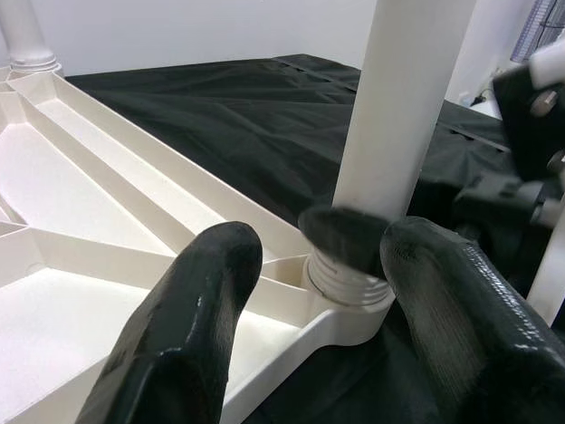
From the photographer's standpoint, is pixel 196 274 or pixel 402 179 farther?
pixel 402 179

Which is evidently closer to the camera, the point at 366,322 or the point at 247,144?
the point at 366,322

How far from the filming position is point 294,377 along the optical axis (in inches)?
6.84

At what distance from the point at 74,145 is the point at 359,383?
280 mm

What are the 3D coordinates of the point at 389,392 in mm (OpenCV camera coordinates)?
(51, 86, 174)

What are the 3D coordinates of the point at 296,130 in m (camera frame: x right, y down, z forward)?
(0.018, -0.105, 0.475)

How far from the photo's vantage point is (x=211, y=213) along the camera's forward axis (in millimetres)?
259

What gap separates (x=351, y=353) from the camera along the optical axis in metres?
0.189

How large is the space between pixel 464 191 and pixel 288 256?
0.104m

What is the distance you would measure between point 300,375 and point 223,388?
0.115 metres

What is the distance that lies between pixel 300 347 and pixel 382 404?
0.152 ft

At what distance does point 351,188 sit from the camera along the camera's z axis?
0.154 metres

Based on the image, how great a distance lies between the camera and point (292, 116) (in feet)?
1.688

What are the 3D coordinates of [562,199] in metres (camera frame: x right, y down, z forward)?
(0.092, -0.004, 0.119)

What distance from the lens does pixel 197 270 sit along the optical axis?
0.070 meters

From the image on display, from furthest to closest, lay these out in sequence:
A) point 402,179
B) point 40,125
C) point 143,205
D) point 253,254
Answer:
point 40,125
point 143,205
point 402,179
point 253,254

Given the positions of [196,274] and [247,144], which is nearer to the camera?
[196,274]

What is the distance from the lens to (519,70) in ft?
0.357

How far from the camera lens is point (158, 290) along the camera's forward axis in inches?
2.74

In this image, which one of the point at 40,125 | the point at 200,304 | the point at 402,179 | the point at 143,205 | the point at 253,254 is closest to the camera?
the point at 200,304

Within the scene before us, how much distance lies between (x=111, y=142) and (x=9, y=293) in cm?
19.3

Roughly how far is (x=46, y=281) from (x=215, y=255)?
6.34 inches

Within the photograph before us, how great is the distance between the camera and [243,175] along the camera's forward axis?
0.351 m
